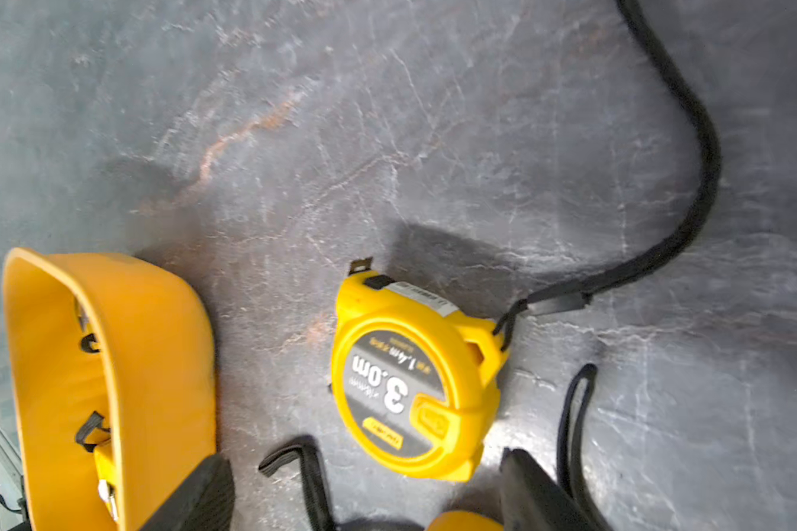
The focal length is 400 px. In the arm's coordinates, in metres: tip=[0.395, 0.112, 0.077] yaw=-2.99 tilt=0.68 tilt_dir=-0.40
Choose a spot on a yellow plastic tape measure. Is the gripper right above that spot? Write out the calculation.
Yellow plastic tape measure: pixel (420, 358)
Spot straight below the gripper: (433, 416)
Gap right in the image ≈ -0.006 m
Gap up in the image ≈ 0.016 m
Image right, in the arm's axes = (cos(yaw), sin(yaw)) = (cos(-2.99), sin(-2.99)) = (-0.989, -0.151)
Image up, in the arm's axes = (-sin(yaw), cos(yaw)) = (0.151, -0.989)
Move = gap right * image right + gap up * image up = -0.006 * (-0.989, -0.151) + 0.016 * (0.151, -0.989) = (0.008, -0.015) m
Target = tip + move = (0.395, 0.112) + (0.008, -0.015) = (0.403, 0.097) m
Length of the move = sqrt(0.008^2 + (-0.015)^2) = 0.017 m
Lined up (within 0.02 m)? 0.017 < 0.02, so yes
